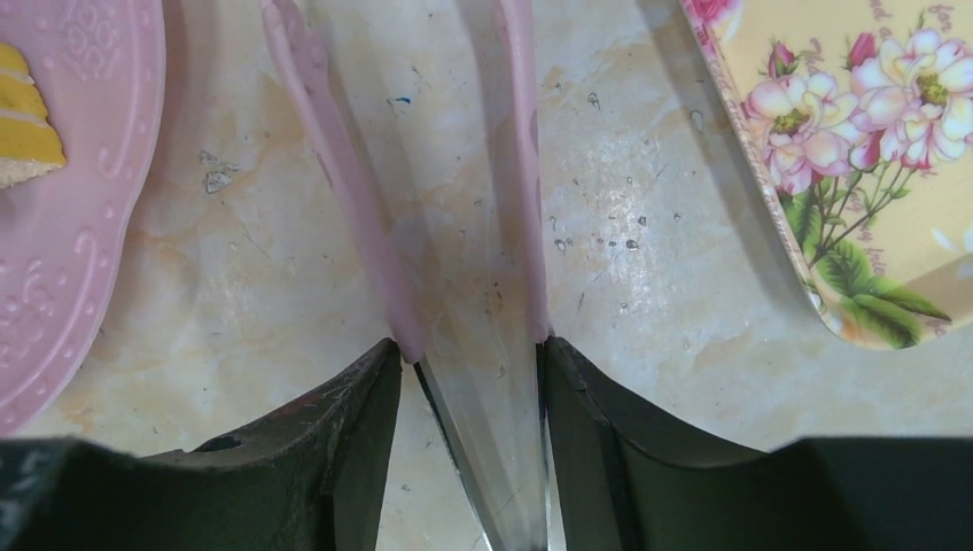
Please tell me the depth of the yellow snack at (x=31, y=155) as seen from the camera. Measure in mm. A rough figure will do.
125
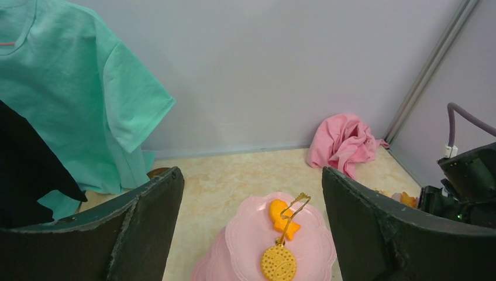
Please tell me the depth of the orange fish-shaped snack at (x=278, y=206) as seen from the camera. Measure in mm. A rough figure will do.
384
